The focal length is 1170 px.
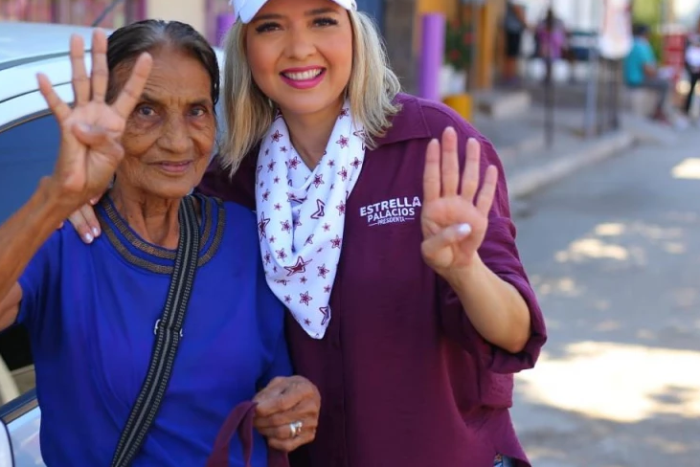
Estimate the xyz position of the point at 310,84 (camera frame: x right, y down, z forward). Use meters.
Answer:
(-0.07, -0.28, 2.22)

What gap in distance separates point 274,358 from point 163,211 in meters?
0.33

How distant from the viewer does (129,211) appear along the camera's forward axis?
6.71 ft

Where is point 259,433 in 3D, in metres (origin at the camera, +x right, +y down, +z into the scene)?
(-0.15, 0.34, 2.00)

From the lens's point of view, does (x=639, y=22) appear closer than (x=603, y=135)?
No

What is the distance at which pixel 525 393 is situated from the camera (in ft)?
19.6

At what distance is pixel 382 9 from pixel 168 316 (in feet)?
42.4

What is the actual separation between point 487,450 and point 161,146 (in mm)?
837

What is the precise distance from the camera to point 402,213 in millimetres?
2143

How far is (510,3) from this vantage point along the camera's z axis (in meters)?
20.6

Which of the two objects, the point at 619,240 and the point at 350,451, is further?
the point at 619,240

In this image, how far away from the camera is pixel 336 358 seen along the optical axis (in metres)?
2.17

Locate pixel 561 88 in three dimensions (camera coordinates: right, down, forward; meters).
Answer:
(3.68, -2.52, 20.51)

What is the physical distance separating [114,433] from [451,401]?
628 millimetres

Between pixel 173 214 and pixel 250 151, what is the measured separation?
37 centimetres

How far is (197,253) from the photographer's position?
2.03m

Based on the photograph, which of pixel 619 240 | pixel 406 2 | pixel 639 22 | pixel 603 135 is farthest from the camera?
pixel 639 22

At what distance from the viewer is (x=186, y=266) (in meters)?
2.00

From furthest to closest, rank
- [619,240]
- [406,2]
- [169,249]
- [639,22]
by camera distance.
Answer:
1. [639,22]
2. [406,2]
3. [619,240]
4. [169,249]

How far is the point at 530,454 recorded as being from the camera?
16.9 feet

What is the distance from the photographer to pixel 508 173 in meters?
12.7

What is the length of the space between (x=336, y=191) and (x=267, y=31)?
1.14 ft

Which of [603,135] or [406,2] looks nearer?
[406,2]
